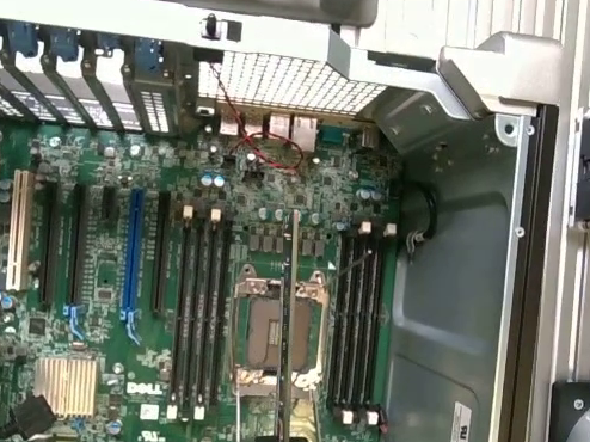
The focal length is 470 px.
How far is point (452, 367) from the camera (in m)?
0.290
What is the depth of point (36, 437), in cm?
35.2
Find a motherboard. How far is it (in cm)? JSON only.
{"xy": [131, 251], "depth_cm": 35.0}
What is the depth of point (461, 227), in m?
0.294
